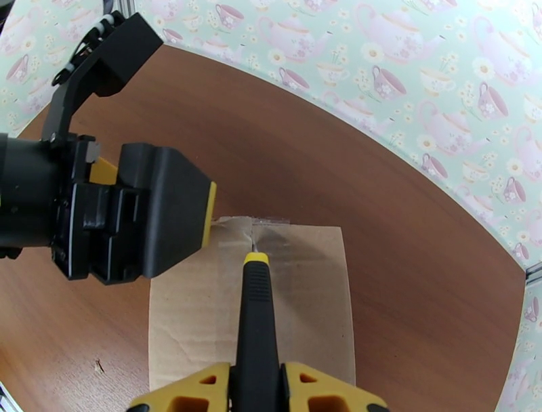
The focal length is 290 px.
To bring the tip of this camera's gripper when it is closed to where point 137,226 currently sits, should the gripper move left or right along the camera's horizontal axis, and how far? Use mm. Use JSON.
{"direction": "left", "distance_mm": 58}

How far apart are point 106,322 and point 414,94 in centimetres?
56.3

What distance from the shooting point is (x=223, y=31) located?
1.544 ft

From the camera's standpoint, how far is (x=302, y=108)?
0.47 meters

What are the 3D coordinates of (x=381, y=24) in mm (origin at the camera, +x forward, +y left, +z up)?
(312, -183, 306)

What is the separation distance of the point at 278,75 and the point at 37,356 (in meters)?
0.64

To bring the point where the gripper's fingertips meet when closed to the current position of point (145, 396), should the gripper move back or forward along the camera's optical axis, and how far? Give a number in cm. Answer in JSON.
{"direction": "back", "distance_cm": 2.6}

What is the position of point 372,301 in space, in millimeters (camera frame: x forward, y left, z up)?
(349, -149, -99)

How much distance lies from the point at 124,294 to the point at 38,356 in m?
0.17

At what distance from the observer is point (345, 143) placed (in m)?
0.45

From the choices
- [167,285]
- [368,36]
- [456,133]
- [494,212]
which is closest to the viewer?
[167,285]

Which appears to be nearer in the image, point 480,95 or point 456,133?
point 480,95

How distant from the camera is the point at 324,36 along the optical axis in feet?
1.26

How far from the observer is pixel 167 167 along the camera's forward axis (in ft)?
0.40

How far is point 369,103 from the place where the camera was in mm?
448

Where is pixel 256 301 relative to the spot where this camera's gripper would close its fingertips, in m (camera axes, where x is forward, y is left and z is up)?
(0.013, 0.004, 0.022)

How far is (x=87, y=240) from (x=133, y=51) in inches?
4.31

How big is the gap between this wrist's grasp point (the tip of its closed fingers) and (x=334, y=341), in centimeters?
9.6

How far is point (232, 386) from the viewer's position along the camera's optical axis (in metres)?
0.08

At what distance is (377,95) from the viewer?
1.399 feet

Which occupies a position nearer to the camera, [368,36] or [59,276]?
[59,276]

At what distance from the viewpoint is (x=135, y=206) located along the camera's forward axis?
0.12 m

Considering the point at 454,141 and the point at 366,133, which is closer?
the point at 454,141

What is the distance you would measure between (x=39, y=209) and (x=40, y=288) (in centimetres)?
30.0

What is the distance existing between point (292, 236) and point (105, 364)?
0.909 ft

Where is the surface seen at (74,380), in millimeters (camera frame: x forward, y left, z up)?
(258, 237, -195)

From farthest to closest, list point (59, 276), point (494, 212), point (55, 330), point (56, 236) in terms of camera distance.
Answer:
point (494, 212)
point (59, 276)
point (55, 330)
point (56, 236)
